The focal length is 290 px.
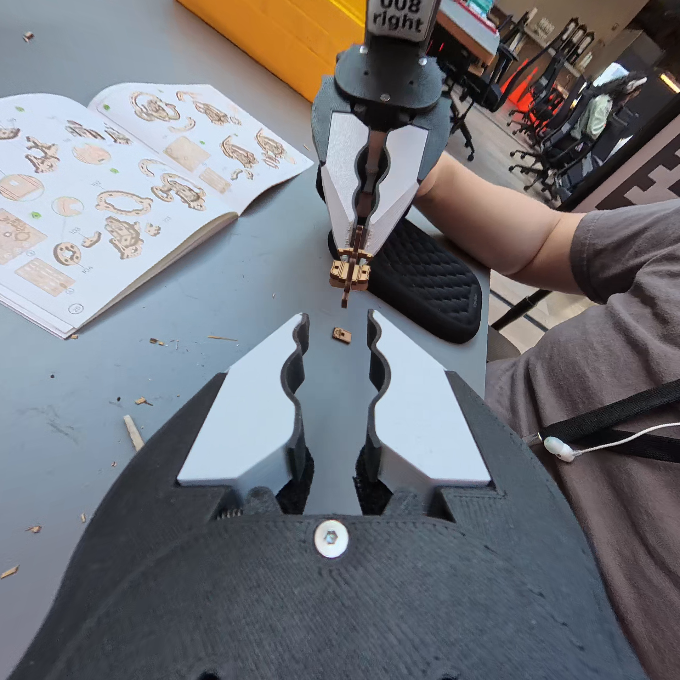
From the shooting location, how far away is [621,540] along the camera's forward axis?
19.1 centimetres

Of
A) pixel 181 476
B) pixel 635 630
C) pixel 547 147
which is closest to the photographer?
pixel 181 476

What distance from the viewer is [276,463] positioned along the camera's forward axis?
69mm

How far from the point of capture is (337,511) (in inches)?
6.54

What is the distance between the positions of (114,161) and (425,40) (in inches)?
8.91

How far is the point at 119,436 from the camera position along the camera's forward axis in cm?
14.0

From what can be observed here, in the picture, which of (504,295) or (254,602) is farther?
(504,295)

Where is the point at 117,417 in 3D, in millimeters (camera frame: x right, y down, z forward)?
(-111, 39, 143)

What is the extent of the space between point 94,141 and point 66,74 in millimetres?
108

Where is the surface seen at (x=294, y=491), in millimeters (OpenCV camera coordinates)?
(-26, 86, 162)

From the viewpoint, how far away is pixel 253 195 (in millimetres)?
252

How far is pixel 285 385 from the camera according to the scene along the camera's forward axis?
3.51 inches

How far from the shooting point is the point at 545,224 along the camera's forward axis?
0.353 meters

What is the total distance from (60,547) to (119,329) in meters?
0.102

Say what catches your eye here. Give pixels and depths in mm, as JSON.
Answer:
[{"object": "sub-assembly", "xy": [349, 274], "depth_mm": 148}, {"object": "open instruction booklet", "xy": [121, 191], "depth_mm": 190}]

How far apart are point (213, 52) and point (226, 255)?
33.6cm

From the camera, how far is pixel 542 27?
4777 millimetres
